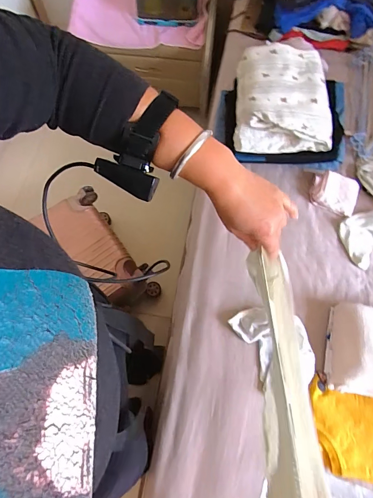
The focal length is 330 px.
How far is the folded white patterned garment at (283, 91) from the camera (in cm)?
81.4
